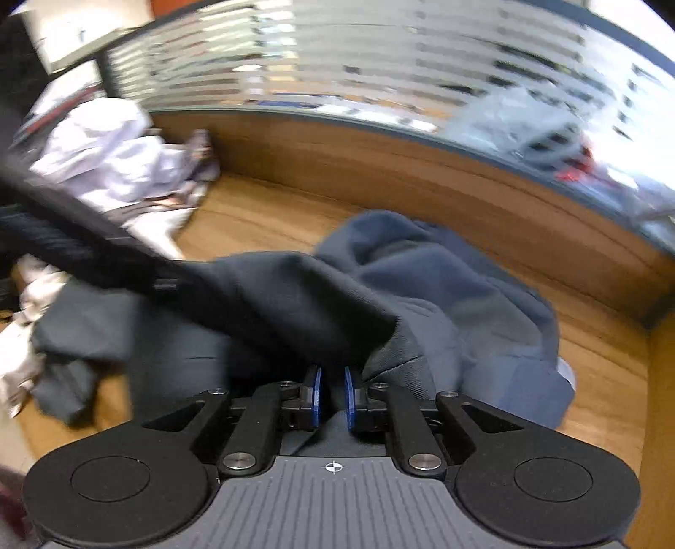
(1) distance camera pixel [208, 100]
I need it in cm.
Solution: 50.4 cm
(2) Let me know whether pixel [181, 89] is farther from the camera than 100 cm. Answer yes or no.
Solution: no
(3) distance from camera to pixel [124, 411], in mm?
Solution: 288 mm
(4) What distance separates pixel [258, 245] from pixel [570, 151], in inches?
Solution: 17.2 in
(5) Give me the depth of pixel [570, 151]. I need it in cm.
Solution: 25.2 cm
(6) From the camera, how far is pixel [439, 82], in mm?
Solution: 289 mm
